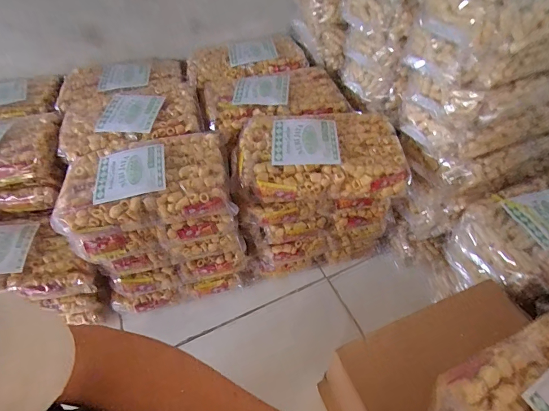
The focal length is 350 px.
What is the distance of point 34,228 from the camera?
0.624m

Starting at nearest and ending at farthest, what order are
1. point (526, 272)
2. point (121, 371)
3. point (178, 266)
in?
point (121, 371) < point (526, 272) < point (178, 266)

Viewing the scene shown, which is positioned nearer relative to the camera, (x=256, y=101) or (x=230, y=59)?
(x=256, y=101)

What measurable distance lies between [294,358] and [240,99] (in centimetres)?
49.4

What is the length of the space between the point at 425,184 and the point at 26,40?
880 mm

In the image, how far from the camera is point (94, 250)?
0.533m

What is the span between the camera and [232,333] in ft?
2.160

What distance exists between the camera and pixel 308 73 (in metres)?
0.700

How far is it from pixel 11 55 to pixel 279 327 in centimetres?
84.3

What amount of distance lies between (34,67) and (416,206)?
2.996ft

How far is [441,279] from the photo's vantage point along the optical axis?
2.066 feet

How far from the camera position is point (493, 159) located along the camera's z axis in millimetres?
527

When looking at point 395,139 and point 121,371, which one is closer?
point 121,371

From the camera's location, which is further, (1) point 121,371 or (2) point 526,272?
(2) point 526,272

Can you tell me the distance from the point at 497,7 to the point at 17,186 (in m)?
0.756

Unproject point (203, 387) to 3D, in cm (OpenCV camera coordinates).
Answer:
(-5.5, 13.9, 26.7)

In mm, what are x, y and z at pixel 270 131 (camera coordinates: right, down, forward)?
(-7, -119, 561)

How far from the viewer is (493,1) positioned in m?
0.389

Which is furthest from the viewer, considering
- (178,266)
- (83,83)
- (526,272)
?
(83,83)

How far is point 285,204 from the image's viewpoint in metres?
0.546

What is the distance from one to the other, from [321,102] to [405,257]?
0.345m

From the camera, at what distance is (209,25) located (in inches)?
40.99

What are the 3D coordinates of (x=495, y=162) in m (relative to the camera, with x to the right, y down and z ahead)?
(0.337, -0.066, 0.530)
